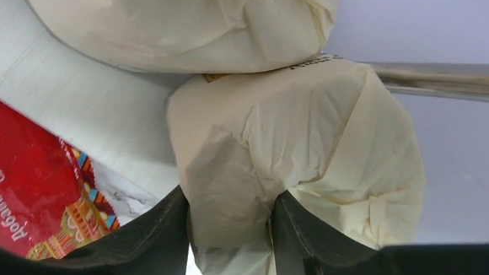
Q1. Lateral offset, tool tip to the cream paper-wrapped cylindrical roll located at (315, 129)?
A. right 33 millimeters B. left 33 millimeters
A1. A

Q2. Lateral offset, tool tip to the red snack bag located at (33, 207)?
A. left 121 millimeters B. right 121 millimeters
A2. A

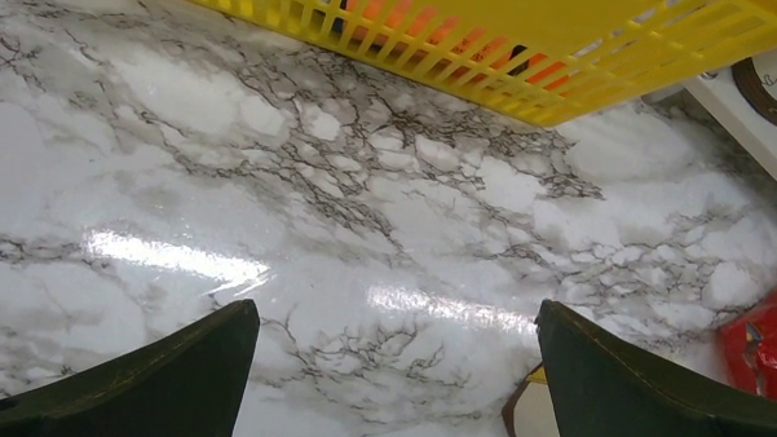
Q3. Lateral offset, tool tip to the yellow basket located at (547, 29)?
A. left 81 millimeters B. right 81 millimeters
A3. B

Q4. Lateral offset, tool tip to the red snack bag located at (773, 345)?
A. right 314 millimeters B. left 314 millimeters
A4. A

